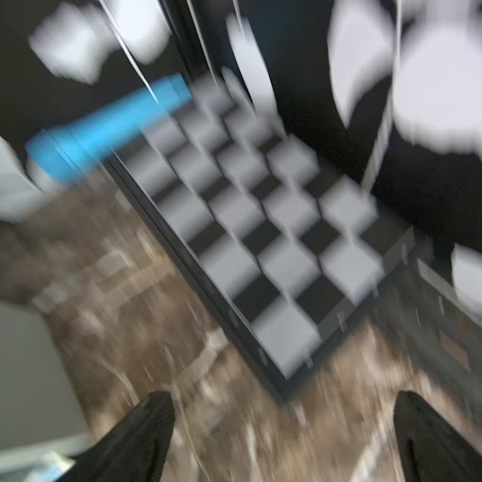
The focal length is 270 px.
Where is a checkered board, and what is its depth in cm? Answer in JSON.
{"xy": [289, 246], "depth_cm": 26.0}
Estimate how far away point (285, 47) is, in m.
0.269
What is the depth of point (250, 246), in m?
0.265
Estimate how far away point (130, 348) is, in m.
0.282
